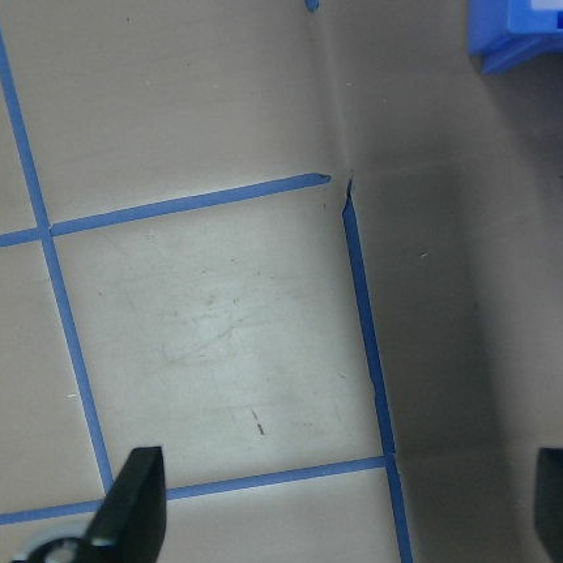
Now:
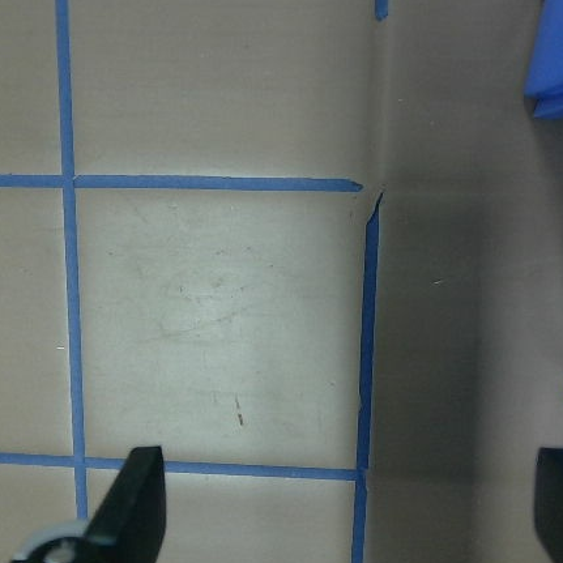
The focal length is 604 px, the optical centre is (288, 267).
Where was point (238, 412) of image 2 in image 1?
[257, 422]
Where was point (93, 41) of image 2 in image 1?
[40, 91]
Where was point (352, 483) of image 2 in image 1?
[382, 470]
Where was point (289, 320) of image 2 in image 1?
[287, 322]
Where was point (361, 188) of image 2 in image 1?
[329, 179]
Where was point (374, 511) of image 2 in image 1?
[410, 492]
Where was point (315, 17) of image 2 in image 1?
[249, 22]
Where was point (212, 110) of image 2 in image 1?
[168, 133]
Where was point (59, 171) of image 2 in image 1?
[34, 224]
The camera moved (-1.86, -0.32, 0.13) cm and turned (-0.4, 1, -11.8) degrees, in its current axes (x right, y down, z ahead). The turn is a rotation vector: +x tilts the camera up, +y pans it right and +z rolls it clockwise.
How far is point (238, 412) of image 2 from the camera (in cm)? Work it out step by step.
Match in image 1: (257, 422)
Lens distortion: small
Without the rotation = (257, 422) rotated by (0.4, -1, 11.8) degrees = (216, 407)
Parallax in x = 216 − 238 = -22 px
Pixels from centre = 216 − 288 = -72 px
Depth = (focal length × move right − pixels from centre × move ahead) ÷ parallax = (604 × (-1.86) − (-72) × 0.13) ÷ (-22) = (-1123.44 − (-9.36)) ÷ (-22) = -1114.08 ÷ (-22) = 50.6 cm
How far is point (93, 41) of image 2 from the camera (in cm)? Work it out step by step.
Match in image 1: (40, 91)
Lens distortion: small
Without the rotation = (40, 91) rotated by (0.4, -1, 11.8) degrees = (69, 37)
Parallax in x = 69 − 93 = -24 px
Pixels from centre = 69 − 288 = -219 px
Depth = (focal length × move right − pixels from centre × move ahead) ÷ parallax = (604 × (-1.86) − (-219) × 0.13) ÷ (-24) = (-1123.44 − (-28.47)) ÷ (-24) = -1094.97 ÷ (-24) = 45.6 cm
